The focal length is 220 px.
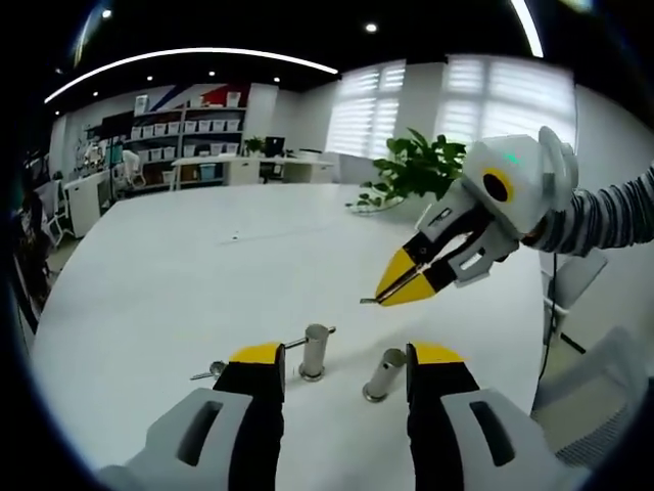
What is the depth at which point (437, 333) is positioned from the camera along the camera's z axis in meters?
0.27

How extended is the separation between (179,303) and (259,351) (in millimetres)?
230

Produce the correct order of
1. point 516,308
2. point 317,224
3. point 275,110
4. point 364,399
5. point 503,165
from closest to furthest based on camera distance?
point 503,165, point 364,399, point 516,308, point 317,224, point 275,110

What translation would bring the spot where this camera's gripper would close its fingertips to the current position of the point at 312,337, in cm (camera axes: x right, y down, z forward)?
(-2.6, 1.0, 4.6)

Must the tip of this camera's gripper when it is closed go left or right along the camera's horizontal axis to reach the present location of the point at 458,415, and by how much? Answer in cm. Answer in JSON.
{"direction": "right", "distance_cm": 3.3}

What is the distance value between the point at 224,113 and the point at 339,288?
5177 mm

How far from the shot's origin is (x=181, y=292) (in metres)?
0.25

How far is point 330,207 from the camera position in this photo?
76.8 centimetres

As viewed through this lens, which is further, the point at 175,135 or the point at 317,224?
the point at 175,135

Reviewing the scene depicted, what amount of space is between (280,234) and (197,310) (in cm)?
28.2

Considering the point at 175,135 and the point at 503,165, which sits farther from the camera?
the point at 175,135

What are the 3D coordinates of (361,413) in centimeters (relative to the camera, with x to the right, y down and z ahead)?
(1.9, 15.0, 15.8)

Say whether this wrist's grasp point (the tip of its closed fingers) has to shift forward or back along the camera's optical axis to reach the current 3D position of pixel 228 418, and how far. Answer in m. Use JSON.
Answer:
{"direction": "back", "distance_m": 0.071}

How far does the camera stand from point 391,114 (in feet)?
8.96

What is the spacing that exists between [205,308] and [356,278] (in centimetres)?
24.5

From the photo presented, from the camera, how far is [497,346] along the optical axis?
246 mm

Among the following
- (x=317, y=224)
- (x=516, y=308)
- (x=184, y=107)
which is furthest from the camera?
(x=184, y=107)

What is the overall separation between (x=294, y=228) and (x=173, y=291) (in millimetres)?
332

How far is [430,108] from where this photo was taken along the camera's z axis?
2.19 metres

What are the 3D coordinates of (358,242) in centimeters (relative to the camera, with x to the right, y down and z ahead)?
(4.1, -1.8, 51.5)

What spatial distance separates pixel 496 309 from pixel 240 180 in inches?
110.40

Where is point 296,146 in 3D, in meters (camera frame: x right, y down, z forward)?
(-1.092, -2.570, 4.878)

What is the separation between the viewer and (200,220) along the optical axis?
0.49m

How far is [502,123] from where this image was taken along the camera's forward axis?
1547 mm

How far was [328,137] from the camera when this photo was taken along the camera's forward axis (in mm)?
3939

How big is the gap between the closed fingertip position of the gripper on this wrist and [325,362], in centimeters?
11.3

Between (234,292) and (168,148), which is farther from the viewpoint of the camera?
(168,148)
